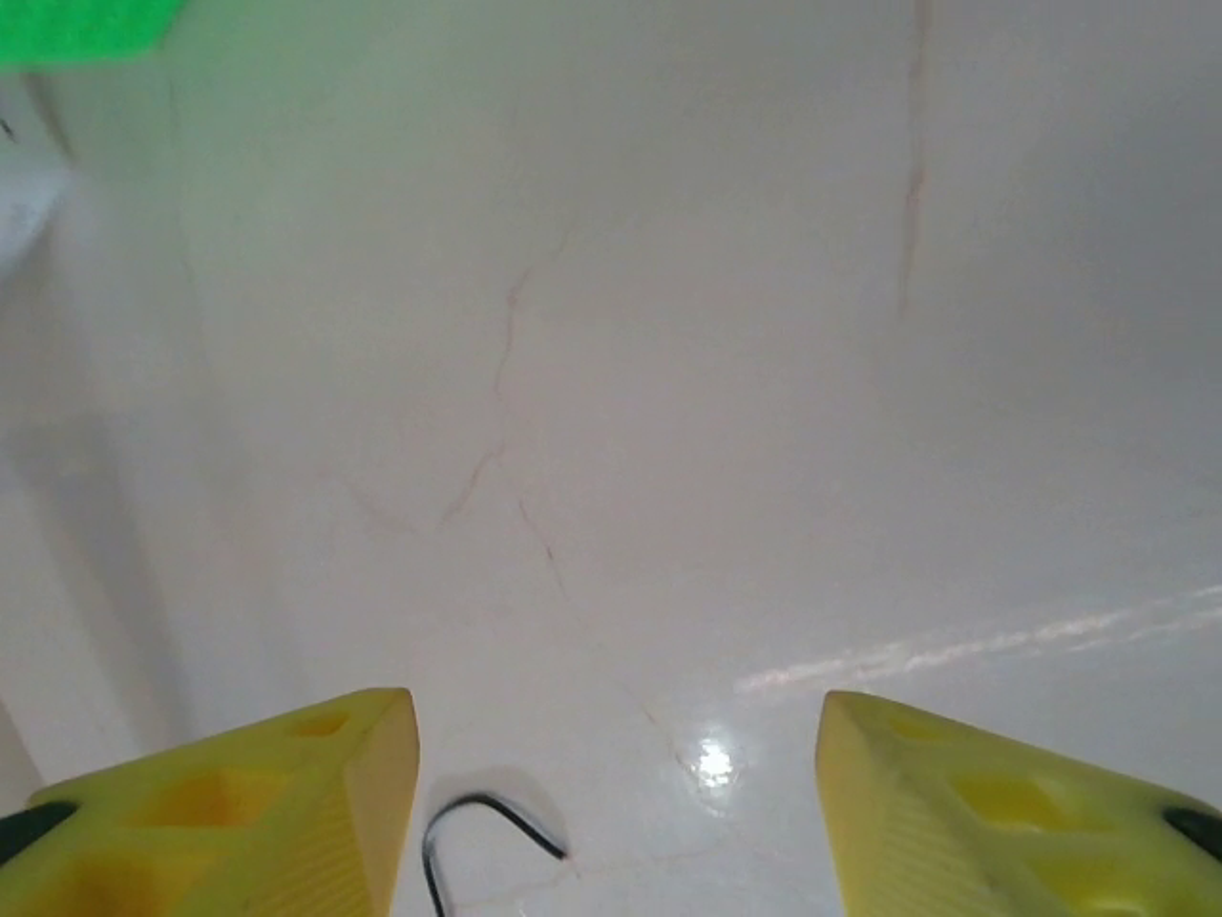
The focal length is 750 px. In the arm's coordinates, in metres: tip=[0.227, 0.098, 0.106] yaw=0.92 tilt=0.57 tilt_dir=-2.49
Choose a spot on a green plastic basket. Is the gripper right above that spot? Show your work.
Green plastic basket: pixel (41, 29)
Going straight down, the gripper lands at: (840, 493)
Offset right in the image ~ -0.223 m
Offset up in the image ~ 0.109 m
Image right, in the arm's axes = (cos(yaw), sin(yaw)) = (cos(0.92), sin(0.92)) = (0.606, 0.796)
Image up, in the arm's axes = (-sin(yaw), cos(yaw)) = (-0.796, 0.606)
Move = offset right * image right + offset up * image up = -0.223 * (0.606, 0.796) + 0.109 * (-0.796, 0.606) = (-0.222, -0.111) m
Goal = tip + move = (0.227, 0.098) + (-0.222, -0.111) = (0.005, -0.013) m
Distance to move = sqrt((-0.222)**2 + (-0.111)**2) = 0.248 m
Lined up (within 0.02 m)? 0.248 >= 0.02, so no
